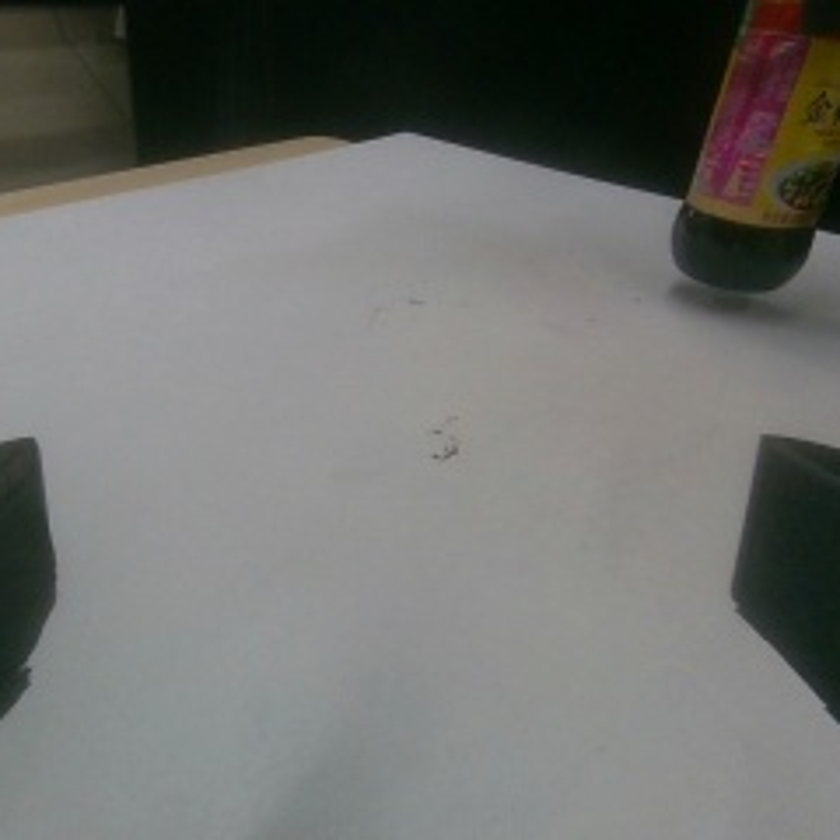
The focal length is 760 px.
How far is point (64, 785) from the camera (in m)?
0.16
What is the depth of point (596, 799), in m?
0.16
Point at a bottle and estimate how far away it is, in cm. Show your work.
Location: (799, 78)
Opposite edges: (711, 127), (834, 168)
Apparent size = √((834 − 711)² + (168 − 127)²) = 130 px
Physical size ≈ 5.6 cm
Depth = focal length × physical size / apparent size = 760 × 5.6 / 130 = 32.7 cm
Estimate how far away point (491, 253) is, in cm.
44.8
